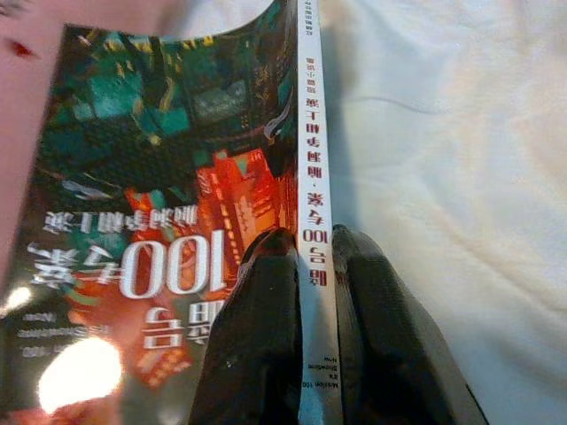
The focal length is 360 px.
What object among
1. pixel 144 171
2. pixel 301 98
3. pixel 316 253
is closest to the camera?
pixel 316 253

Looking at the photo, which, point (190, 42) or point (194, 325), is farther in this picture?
point (190, 42)

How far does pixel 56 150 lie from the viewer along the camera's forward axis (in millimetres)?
153

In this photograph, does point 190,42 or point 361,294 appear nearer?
point 361,294

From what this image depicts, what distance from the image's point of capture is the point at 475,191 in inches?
4.82

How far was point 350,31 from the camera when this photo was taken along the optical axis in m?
0.168

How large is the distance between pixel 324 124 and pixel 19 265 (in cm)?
11.9

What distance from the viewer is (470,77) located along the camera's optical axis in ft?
0.494

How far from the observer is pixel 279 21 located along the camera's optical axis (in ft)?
0.519

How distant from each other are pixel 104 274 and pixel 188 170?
51mm

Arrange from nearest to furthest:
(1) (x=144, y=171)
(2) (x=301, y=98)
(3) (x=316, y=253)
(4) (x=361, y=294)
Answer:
1. (4) (x=361, y=294)
2. (3) (x=316, y=253)
3. (2) (x=301, y=98)
4. (1) (x=144, y=171)

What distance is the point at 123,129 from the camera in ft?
0.519

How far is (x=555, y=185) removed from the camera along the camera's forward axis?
0.115 metres

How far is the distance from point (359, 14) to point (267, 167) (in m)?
0.091

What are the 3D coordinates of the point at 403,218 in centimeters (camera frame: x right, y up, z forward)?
(4.2, -0.3, 12.4)

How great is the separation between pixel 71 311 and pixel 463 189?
0.142m

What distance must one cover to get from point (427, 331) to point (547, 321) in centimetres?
5.9

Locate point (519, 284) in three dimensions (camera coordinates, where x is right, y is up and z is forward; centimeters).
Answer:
(6.9, -2.1, 10.3)

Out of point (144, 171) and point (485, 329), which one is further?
point (144, 171)

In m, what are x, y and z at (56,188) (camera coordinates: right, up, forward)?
(-0.091, 0.009, 0.145)

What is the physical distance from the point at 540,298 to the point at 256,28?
0.160 metres

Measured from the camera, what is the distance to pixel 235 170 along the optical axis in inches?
5.89

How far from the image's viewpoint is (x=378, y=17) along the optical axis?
171mm
